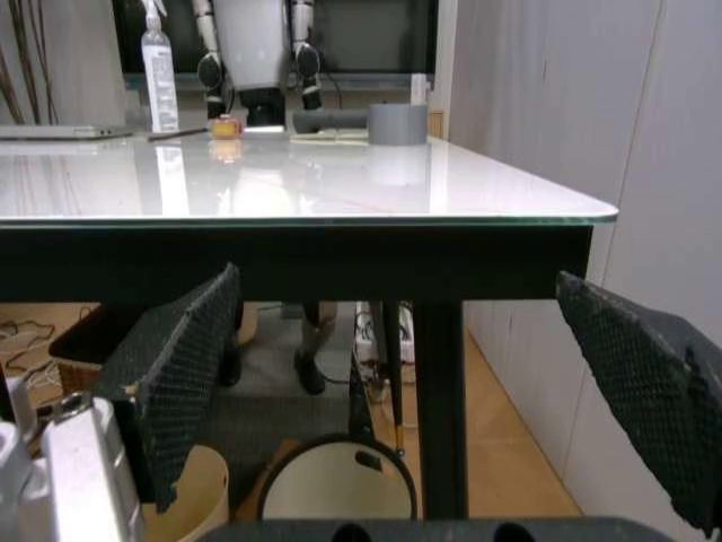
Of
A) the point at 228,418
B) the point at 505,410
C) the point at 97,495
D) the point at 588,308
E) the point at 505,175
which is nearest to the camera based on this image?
the point at 97,495

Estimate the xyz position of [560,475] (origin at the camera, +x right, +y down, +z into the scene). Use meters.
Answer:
(0.628, 0.472, 1.123)

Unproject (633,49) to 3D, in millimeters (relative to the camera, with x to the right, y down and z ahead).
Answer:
(647, -393, 849)

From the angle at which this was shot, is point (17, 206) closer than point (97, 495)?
No

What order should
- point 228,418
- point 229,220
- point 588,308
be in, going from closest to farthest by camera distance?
point 588,308, point 229,220, point 228,418

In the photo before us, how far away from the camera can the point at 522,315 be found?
1322 mm

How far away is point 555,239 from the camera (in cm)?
23.5

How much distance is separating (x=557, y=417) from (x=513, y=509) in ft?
0.851

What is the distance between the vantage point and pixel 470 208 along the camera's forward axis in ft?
0.803

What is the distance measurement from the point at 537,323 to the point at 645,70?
2.068 ft

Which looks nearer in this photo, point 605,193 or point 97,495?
point 97,495

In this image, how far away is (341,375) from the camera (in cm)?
137.6

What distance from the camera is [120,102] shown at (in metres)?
2.476

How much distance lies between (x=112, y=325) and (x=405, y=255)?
1.285 metres

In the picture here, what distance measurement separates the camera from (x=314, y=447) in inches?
23.83

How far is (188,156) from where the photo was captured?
18.59 inches

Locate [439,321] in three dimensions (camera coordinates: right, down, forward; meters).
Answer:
(0.071, 0.031, 0.317)

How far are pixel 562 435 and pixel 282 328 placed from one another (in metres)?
1.115

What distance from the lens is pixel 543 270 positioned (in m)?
0.242

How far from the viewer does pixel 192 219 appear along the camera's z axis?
226 millimetres

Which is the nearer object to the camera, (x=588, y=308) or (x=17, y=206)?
(x=588, y=308)

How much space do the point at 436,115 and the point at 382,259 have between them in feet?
7.020

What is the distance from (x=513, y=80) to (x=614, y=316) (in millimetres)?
1497
